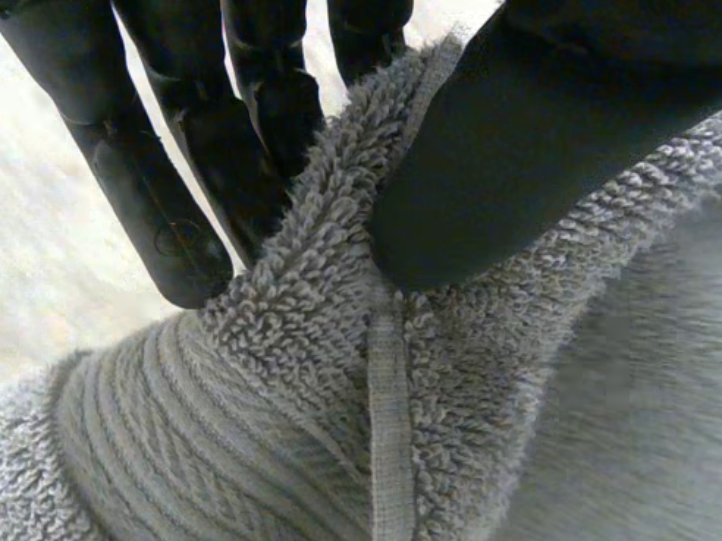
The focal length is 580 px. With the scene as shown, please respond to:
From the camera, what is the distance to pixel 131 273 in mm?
645

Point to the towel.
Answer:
(319, 439)

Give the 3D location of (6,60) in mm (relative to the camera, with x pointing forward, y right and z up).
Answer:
(606, -374, 222)

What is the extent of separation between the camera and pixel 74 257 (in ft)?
2.041

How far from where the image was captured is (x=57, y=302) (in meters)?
0.613

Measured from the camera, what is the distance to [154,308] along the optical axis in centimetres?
65.3

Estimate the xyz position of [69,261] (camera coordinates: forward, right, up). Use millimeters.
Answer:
(620, -318, 9)

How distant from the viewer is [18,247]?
0.601m

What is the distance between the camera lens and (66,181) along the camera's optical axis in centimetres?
62.3

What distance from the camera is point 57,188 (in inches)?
24.39

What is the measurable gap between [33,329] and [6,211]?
0.416ft

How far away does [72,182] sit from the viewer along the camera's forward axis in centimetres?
62.6
